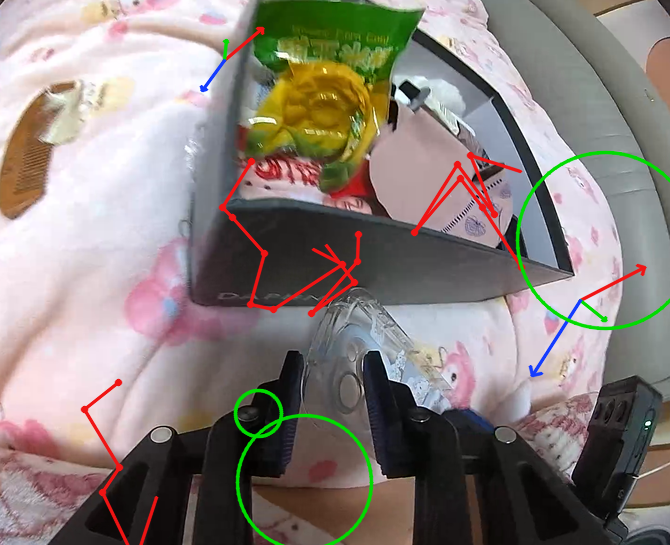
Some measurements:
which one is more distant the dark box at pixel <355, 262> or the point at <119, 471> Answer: the dark box at pixel <355, 262>
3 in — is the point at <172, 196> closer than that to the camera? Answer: no
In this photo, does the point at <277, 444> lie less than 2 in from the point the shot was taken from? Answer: no
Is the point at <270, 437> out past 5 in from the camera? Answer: no
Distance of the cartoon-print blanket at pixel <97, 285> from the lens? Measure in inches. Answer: 4.3 in
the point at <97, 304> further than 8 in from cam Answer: no
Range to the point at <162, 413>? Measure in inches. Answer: 4.4 in
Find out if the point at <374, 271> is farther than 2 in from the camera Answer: yes
